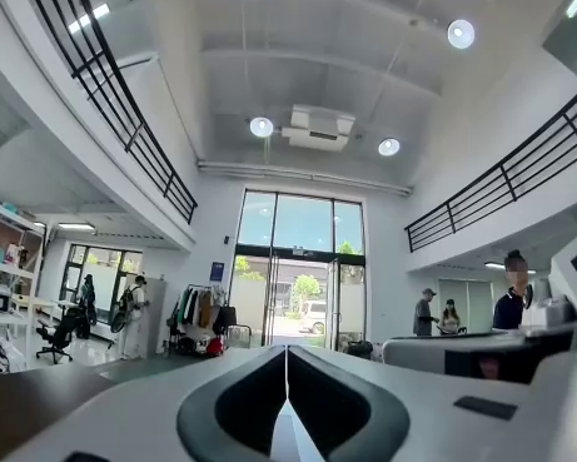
Quick check: how far is the spot at pixel (174, 159) from the spot at pixel (326, 160), in feet? Leave out the unit. 12.6
whats closer to the camera the spot at pixel (245, 137) or the spot at pixel (438, 188) spot at pixel (438, 188)
Is the spot at pixel (409, 294) less than 7 feet from the camera? no
Along the viewing direction, how far away is the spot at pixel (174, 159), in feet? Leave out the unit. 11.4
For the spot at pixel (140, 347) and the spot at pixel (326, 160), which is farther from the camera? spot at pixel (326, 160)
I need the actual distance from the spot at pixel (409, 294) to the spot at pixel (140, 347), not the on-screen one. Use feet. Leave out the unit. 20.6
From the camera, how far is the spot at pixel (247, 316), in feet? Leave out the unit. 12.9
